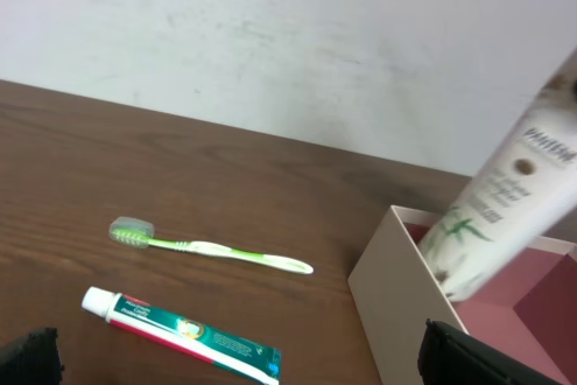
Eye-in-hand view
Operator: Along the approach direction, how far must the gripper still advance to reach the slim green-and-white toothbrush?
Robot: Estimated 0.220 metres.
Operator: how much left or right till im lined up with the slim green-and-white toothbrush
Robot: Close to 0.089 metres left.
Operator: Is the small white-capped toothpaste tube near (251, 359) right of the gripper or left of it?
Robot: Right, I think.
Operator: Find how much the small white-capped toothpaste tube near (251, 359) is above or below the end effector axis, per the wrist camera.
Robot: Move 0.133 metres down.
